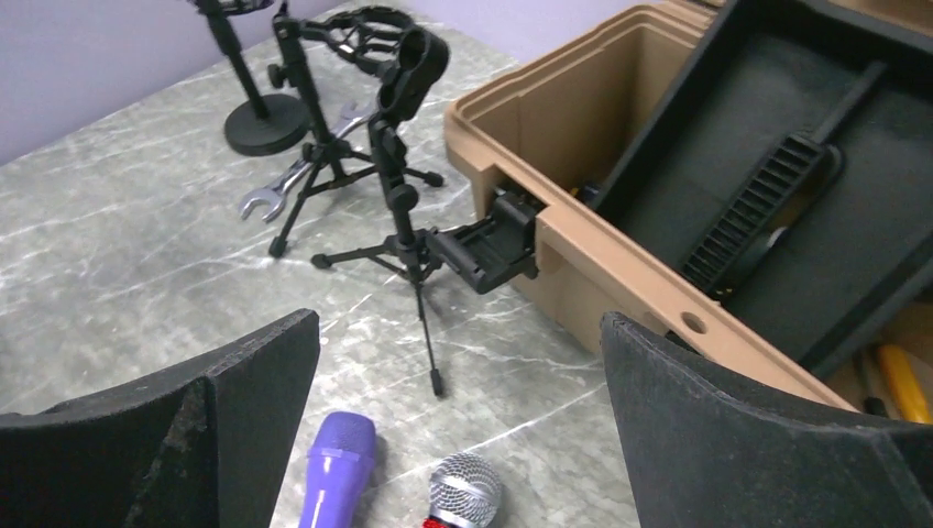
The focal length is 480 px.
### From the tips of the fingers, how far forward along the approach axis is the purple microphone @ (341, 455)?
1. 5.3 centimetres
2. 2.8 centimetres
2

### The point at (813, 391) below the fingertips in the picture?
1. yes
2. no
1

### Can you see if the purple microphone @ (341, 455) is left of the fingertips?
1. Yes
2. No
1

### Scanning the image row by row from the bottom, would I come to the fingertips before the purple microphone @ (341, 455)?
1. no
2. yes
1

